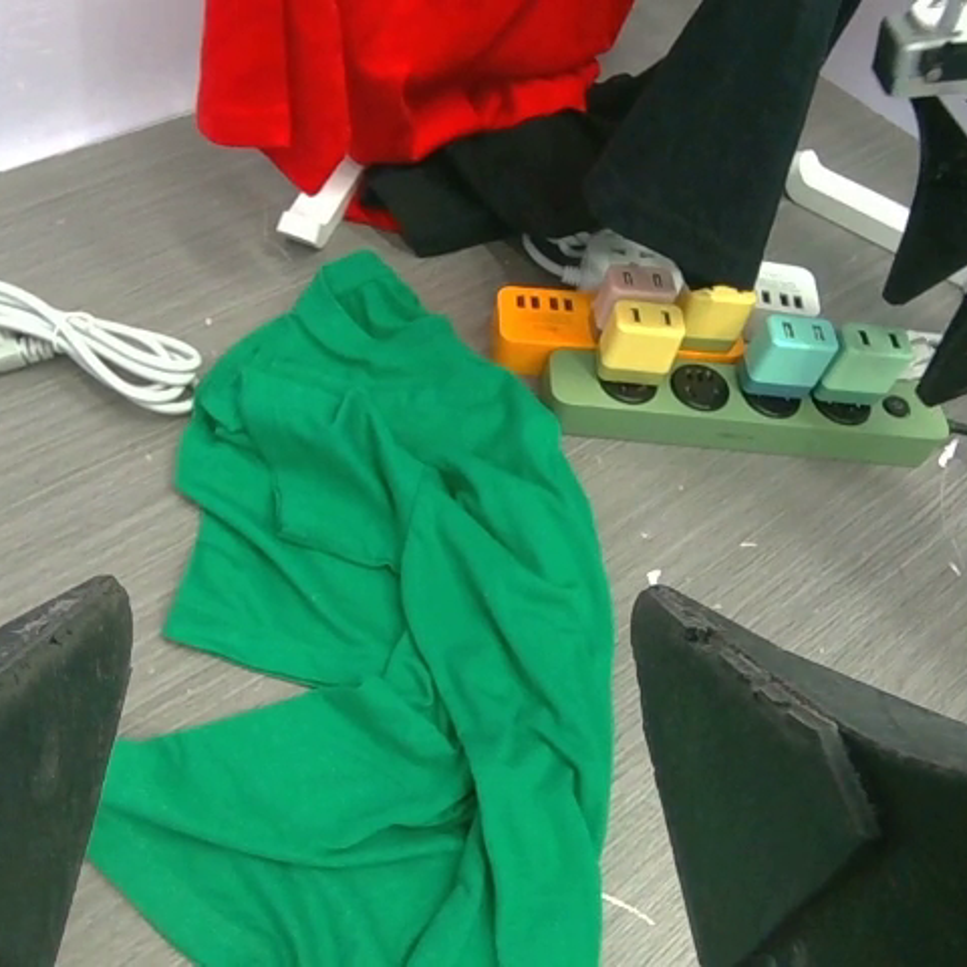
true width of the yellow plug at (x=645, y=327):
4.4 centimeters
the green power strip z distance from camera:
52.4 centimeters
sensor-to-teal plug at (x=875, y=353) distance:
49.2 centimeters
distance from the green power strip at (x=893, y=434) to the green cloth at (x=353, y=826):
39.5 centimeters
